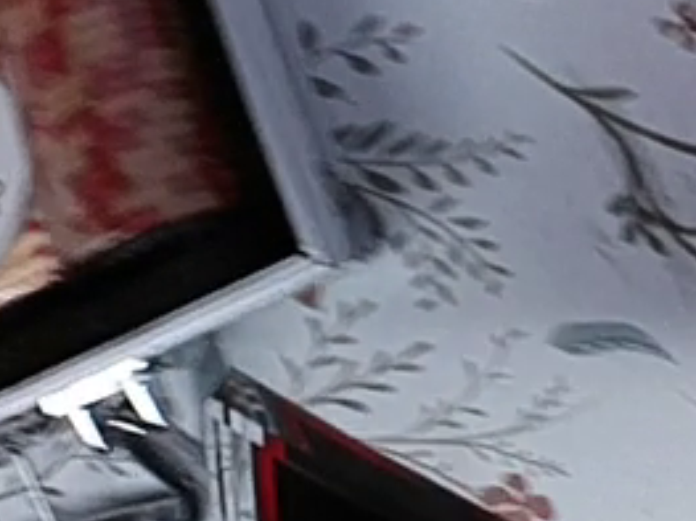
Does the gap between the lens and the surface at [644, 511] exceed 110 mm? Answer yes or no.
yes

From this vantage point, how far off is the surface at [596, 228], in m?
0.169 m, roughly.

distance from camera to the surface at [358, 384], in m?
Looks like 0.185 m.

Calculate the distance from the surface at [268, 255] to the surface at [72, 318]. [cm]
They're about 4.2 cm apart.

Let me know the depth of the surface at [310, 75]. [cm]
Estimated at 18.4 cm.

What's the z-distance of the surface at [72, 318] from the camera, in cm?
16.7 cm from the camera.

